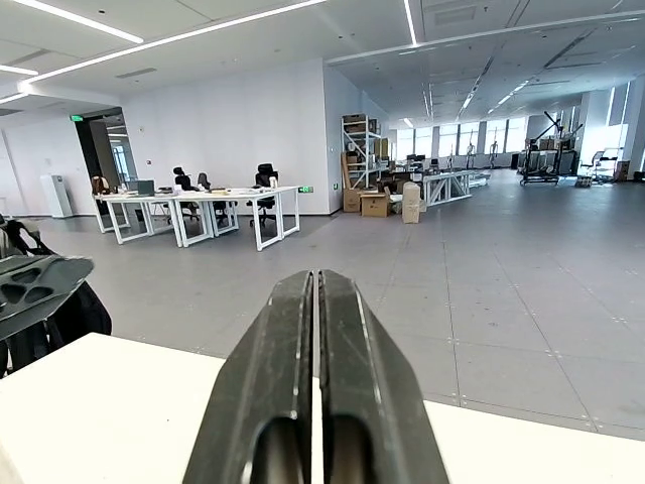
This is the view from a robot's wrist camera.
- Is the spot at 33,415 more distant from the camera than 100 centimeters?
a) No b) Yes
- a)
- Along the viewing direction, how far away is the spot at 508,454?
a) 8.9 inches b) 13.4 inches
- b)
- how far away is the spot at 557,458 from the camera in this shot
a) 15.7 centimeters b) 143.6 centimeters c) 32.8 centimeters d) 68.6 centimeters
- c)
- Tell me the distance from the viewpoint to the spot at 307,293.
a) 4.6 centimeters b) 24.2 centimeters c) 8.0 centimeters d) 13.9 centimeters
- c)
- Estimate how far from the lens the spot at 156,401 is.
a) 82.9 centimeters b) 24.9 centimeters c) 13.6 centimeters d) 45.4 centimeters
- d)
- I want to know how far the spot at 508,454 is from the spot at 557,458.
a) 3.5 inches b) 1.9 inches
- b)
